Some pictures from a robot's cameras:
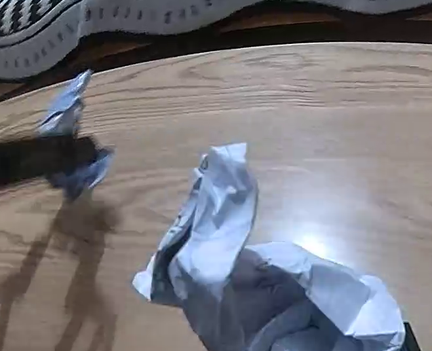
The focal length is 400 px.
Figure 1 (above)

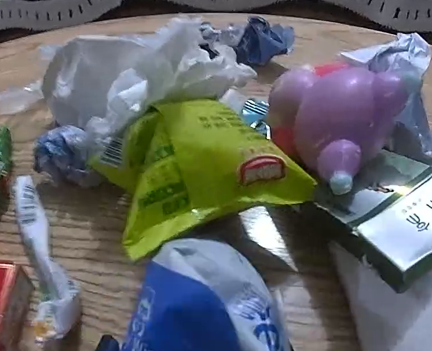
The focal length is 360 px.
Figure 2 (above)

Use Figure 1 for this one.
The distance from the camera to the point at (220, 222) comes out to 8.3 cm.
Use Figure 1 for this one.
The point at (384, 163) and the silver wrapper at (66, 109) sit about 21.5 cm from each other.
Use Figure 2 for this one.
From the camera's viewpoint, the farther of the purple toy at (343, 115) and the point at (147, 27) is the point at (147, 27).
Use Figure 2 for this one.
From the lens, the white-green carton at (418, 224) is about 11.1 cm away.
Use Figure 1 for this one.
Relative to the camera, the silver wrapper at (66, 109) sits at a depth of 26.8 cm.
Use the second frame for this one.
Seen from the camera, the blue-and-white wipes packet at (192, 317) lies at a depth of 8.3 cm.
